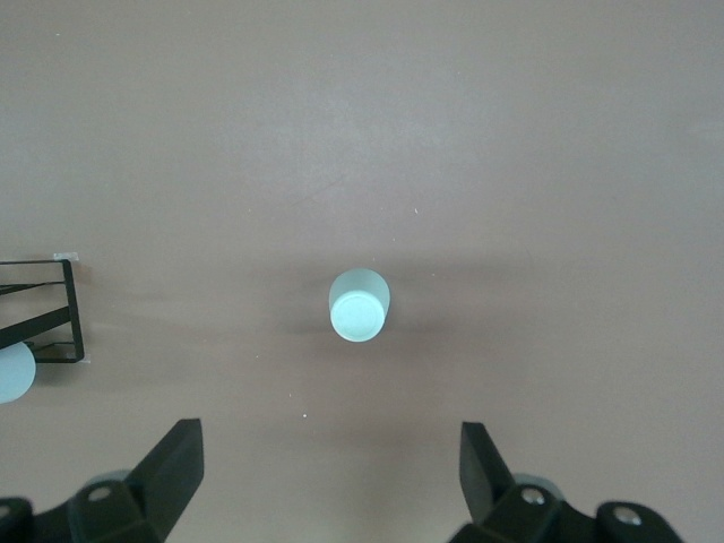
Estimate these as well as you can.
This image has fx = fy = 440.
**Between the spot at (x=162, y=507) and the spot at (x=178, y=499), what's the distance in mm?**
11 millimeters

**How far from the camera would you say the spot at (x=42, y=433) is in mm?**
581 millimeters

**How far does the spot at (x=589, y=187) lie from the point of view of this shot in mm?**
515 millimeters

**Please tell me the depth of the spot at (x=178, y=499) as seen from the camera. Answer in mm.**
130 millimeters

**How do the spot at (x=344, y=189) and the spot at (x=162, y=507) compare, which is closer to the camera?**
the spot at (x=162, y=507)

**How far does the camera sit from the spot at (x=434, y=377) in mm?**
561 millimeters

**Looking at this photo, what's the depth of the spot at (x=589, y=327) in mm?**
547 millimeters

